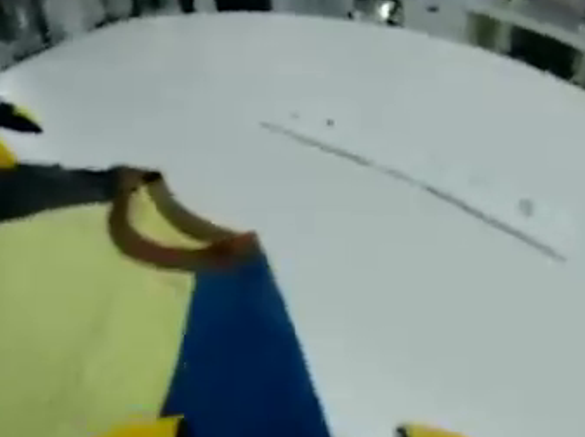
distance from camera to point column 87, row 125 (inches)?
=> 16.2 in
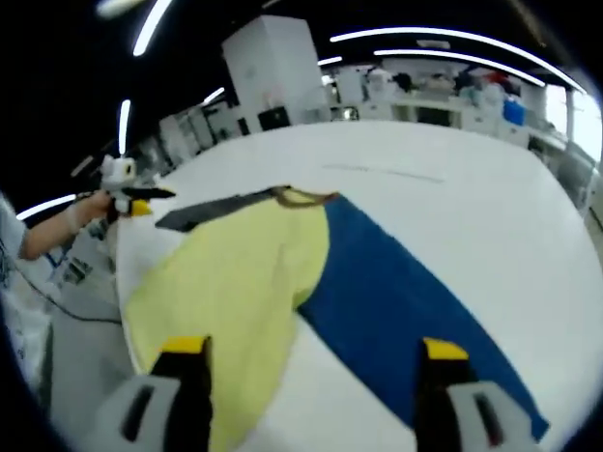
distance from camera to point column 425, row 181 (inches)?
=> 13.0 in
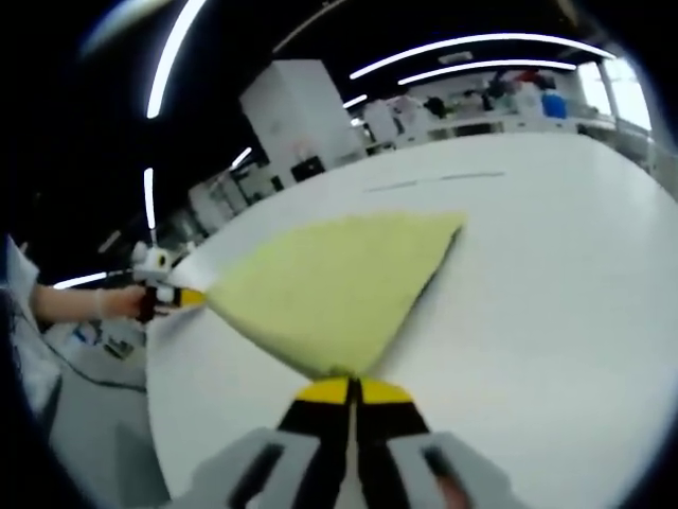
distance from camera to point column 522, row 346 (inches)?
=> 3.6 in
